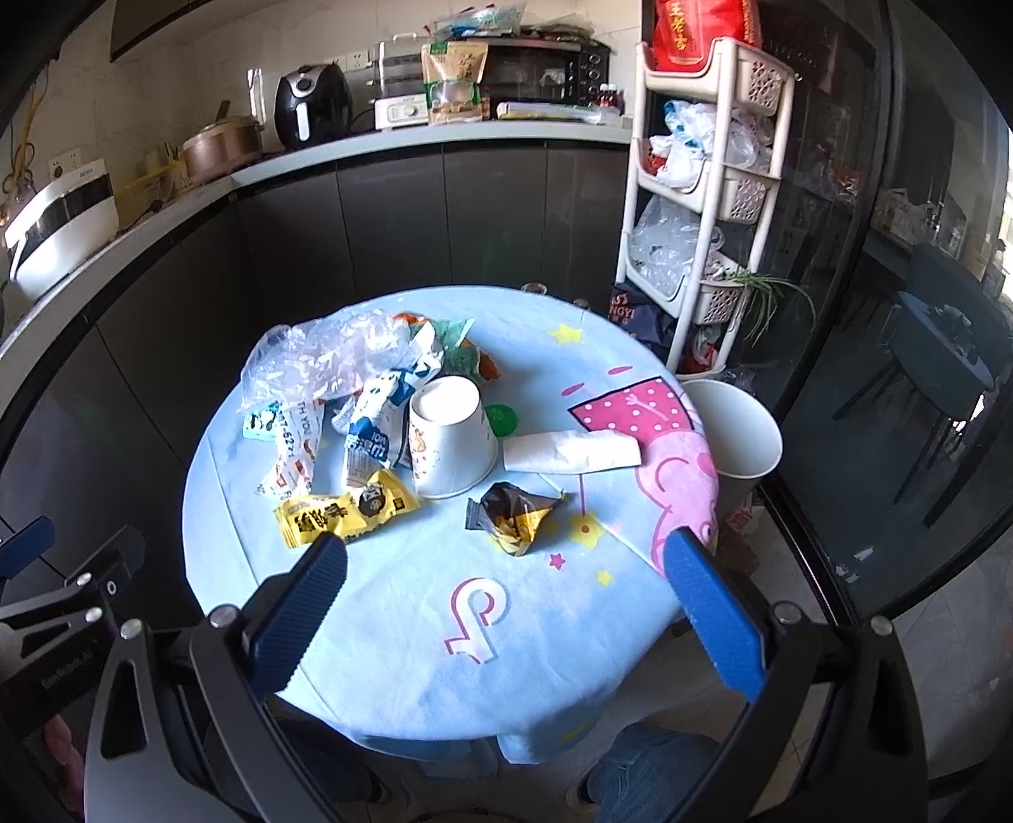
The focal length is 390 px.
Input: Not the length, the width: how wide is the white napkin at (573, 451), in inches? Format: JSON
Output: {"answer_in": 1.6}
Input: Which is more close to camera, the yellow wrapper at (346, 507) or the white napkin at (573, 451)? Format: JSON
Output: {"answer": "yellow wrapper"}
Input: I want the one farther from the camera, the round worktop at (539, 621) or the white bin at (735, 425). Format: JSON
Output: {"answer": "white bin"}
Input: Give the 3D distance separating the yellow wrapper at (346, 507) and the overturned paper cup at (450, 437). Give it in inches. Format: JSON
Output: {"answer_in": 3.9}
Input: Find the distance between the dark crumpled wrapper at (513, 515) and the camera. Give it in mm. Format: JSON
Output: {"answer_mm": 269}
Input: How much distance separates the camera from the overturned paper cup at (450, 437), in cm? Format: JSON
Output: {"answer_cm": 27.6}
